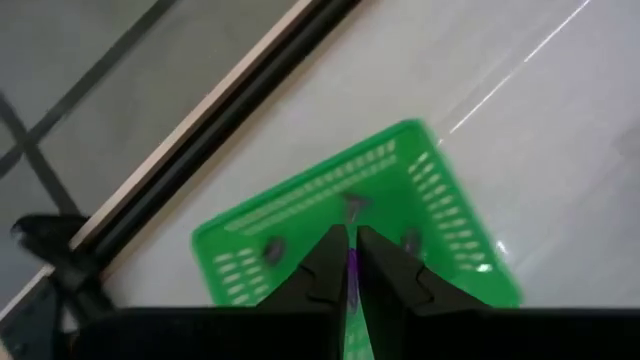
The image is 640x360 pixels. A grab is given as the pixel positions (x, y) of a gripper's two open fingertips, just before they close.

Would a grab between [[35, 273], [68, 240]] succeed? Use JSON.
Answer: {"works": false, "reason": "slips"}

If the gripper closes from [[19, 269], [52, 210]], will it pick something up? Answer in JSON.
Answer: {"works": true}

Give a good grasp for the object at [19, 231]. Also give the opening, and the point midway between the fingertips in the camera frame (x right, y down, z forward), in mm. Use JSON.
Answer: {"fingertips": [[18, 268], [61, 217]], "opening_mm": 52, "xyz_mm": [-220, 47, 249]}

